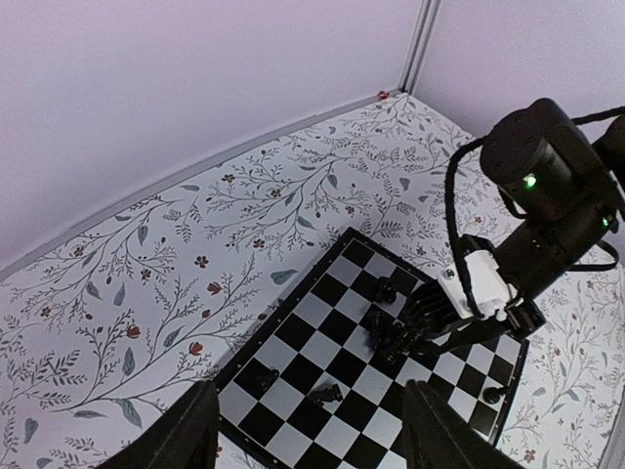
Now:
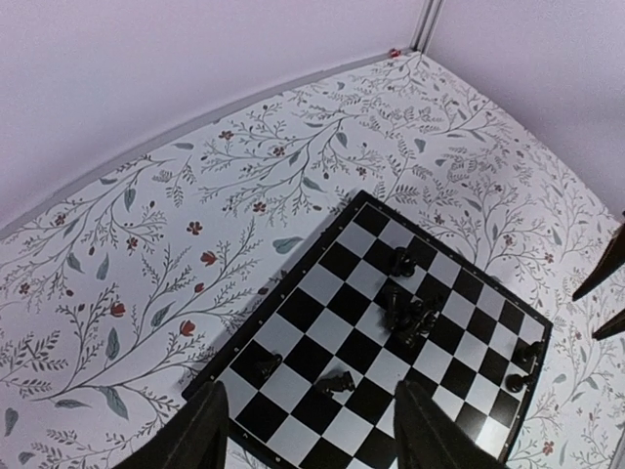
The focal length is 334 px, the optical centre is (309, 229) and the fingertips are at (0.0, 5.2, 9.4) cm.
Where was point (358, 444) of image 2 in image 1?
[347, 448]
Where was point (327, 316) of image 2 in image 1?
[318, 337]
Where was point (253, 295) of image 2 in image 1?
[253, 320]
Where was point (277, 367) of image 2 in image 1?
[274, 381]
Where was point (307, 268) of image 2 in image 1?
[300, 296]
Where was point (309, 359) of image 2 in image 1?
[302, 374]
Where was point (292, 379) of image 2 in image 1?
[287, 391]
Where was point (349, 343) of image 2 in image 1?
[337, 360]
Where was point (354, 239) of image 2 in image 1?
[342, 271]
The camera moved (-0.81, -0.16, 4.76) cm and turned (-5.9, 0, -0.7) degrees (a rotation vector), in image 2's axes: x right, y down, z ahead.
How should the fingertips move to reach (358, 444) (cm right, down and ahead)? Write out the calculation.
Same point in image 1: (347, 448)
Lens distortion: too large to triangulate
Depth ≈ 23.1 cm
Right of the camera ≈ 4.0 cm
Down from the camera ≈ 17.4 cm
Offset = (right, down, depth) − fingertips = (4.0, 17.4, 23.1) − (0.0, 5.2, 9.4) = (4.0, 12.2, 13.7) cm
Would closing now pinch that exact spot? no
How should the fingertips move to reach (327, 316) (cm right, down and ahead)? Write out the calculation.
Same point in image 1: (318, 337)
Lens distortion: too large to triangulate
Depth ≈ 28.9 cm
Right of the camera = (x − centre x) × depth / focal length = (327 − 309) × 28.9 / 334 = 1.6 cm
Down from the camera = (y − centre y) × depth / focal length = (316 − 229) × 28.9 / 334 = 7.5 cm
Offset = (right, down, depth) − fingertips = (1.6, 7.5, 28.9) − (0.0, 5.2, 9.4) = (1.6, 2.3, 19.5) cm
Would closing now pinch that exact spot? no
